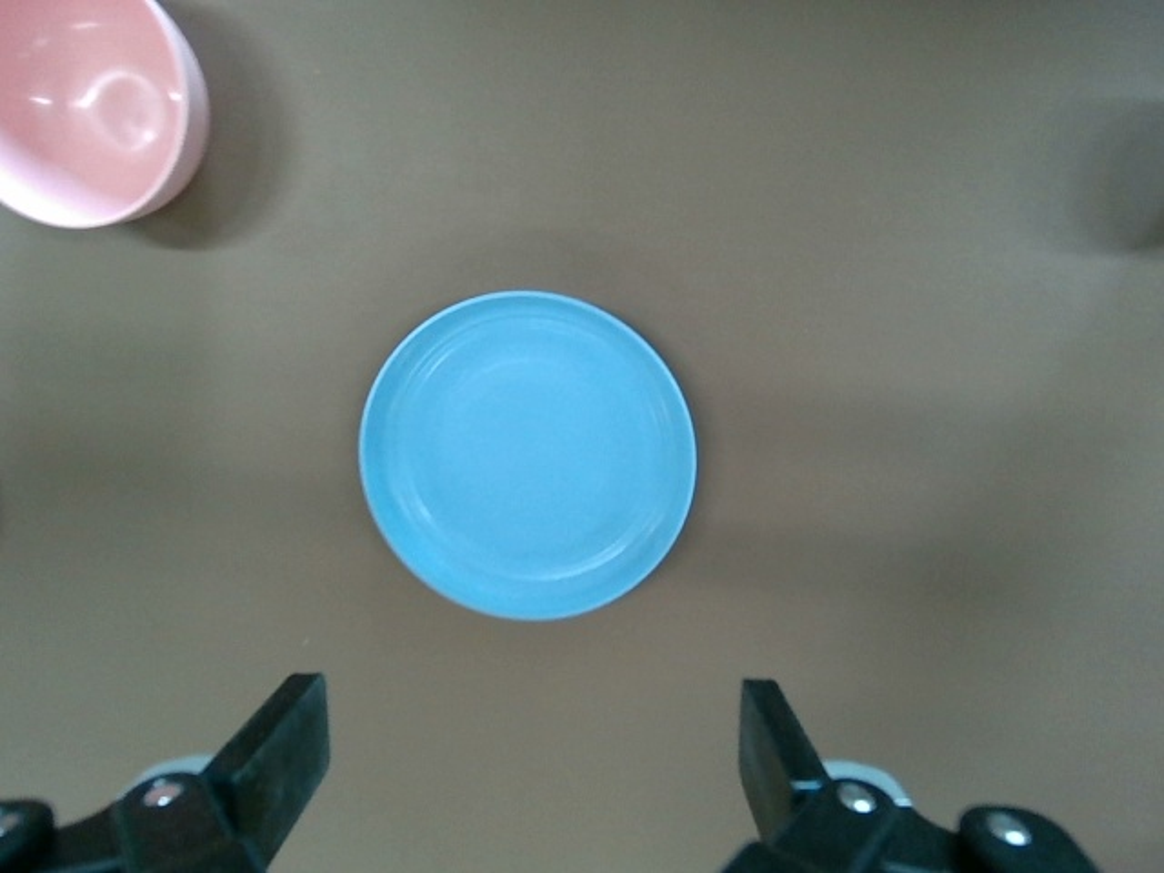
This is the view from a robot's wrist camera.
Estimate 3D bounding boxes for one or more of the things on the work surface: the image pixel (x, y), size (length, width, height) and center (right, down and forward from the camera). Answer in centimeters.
1. blue plate: [526, 455]; [19.8, 19.6, 1.8]; [-3.2, 1.5, 43.2] cm

